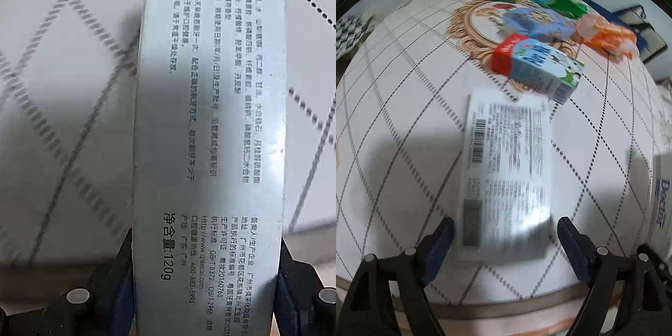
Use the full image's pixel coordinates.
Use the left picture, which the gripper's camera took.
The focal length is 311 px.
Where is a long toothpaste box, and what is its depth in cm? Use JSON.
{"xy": [210, 168], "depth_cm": 8.8}
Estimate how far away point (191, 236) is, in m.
0.09
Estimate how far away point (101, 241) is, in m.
0.15
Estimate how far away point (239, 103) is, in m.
0.09
